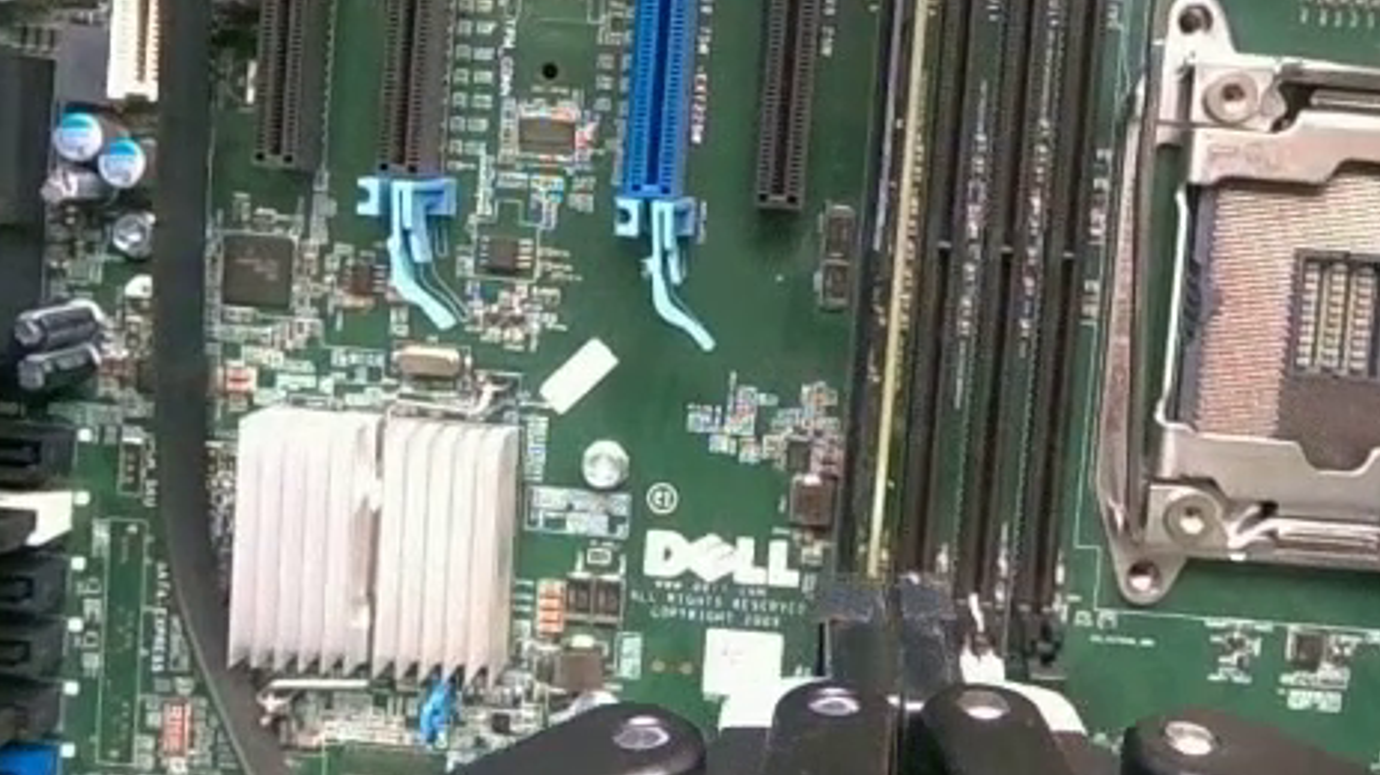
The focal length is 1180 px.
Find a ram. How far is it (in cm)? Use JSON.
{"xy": [895, 174], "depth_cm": 19.6}
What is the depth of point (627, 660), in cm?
20.2
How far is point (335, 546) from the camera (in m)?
0.19
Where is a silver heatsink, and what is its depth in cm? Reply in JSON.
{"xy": [374, 529], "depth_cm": 19.4}
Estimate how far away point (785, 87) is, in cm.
19.4
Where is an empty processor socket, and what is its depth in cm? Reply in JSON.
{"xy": [1342, 293], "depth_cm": 19.7}
